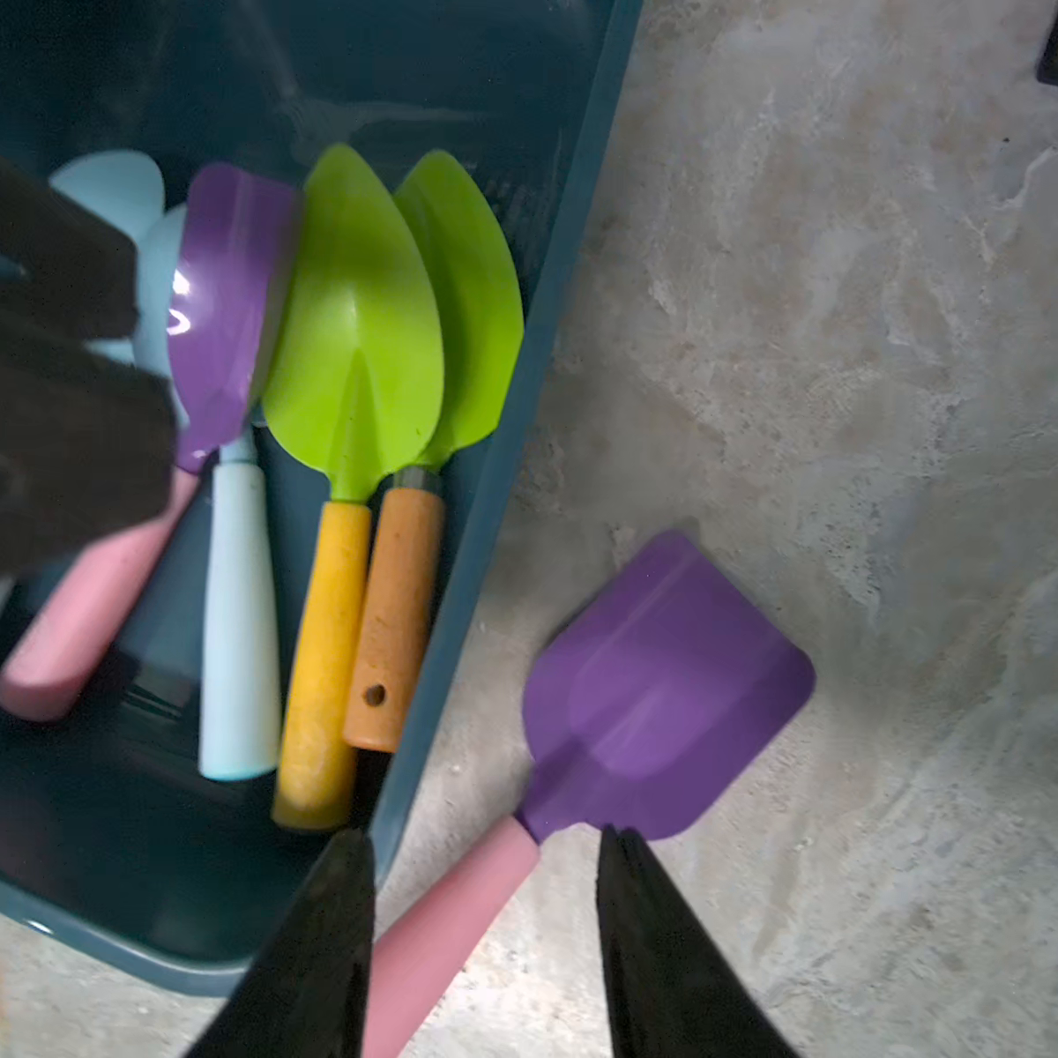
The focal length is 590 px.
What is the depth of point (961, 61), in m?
0.216
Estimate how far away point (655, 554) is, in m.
0.206
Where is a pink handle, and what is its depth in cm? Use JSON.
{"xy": [426, 945], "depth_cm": 19.2}
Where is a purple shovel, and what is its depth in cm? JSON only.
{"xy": [673, 681], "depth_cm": 19.8}
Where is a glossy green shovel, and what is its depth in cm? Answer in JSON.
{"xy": [355, 380], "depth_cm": 20.8}
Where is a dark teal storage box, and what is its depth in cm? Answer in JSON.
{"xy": [73, 824], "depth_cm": 17.8}
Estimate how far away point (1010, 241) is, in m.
0.206
